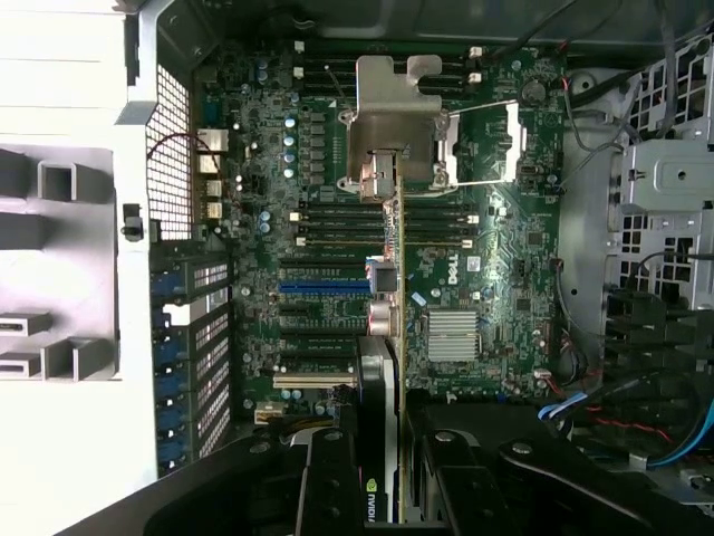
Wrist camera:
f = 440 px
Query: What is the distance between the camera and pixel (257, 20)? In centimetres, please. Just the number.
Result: 33.5
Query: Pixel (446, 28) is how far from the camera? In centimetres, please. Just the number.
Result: 34.7
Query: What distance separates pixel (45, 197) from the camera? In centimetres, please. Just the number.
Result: 34.6
